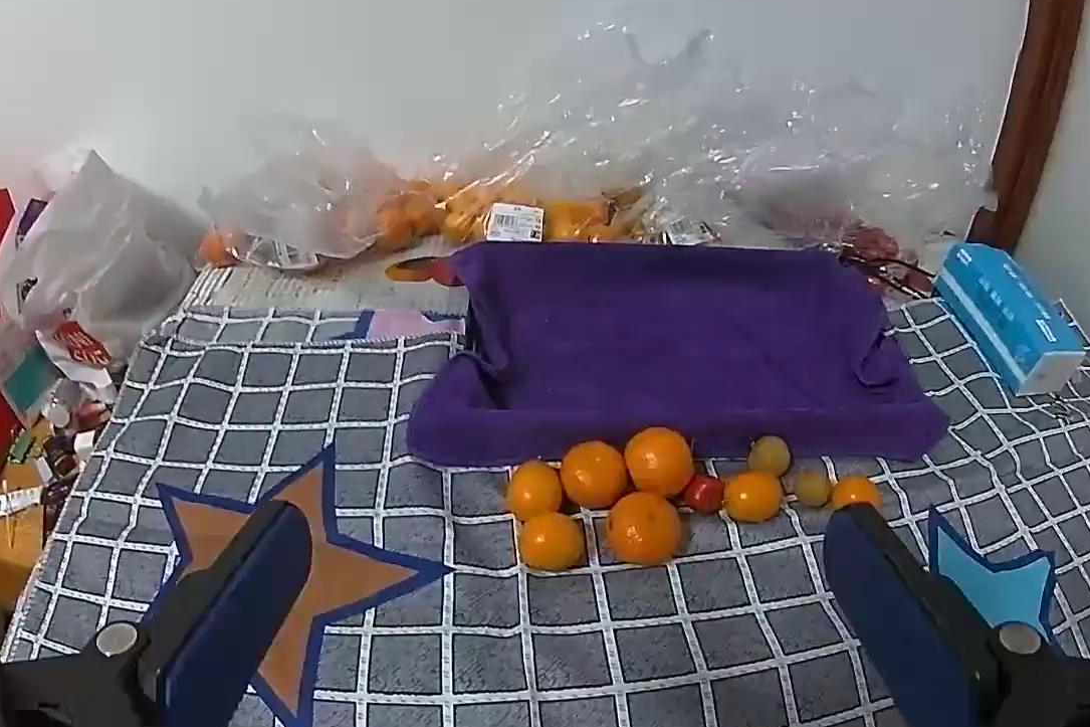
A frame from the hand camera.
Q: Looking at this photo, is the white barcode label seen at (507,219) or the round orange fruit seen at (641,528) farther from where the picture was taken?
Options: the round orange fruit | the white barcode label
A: the white barcode label
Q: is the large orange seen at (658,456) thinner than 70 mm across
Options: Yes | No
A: Yes
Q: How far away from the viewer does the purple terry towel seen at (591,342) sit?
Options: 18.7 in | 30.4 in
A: 18.7 in
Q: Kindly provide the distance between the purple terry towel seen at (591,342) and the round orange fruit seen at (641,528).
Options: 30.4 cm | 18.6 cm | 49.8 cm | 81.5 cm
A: 18.6 cm
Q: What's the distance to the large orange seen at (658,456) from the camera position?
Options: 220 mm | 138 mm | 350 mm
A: 350 mm
